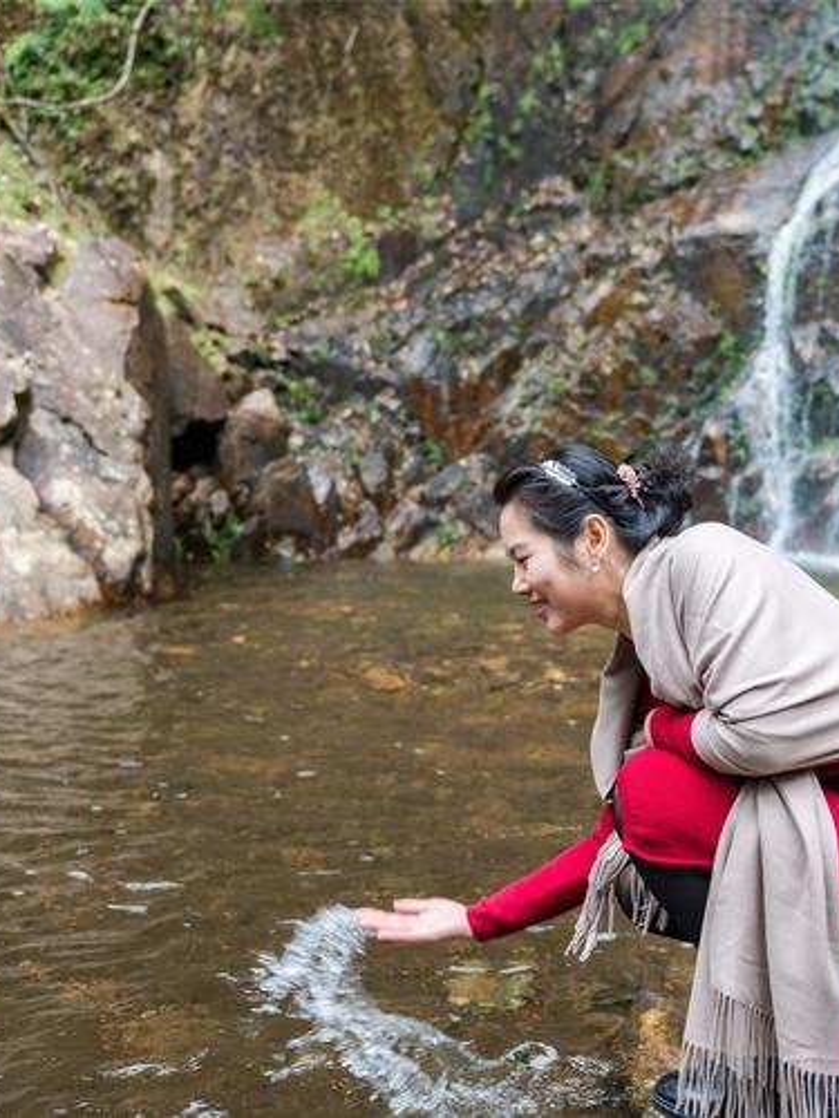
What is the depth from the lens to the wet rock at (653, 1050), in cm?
248.6
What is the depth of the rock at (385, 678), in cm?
604.7
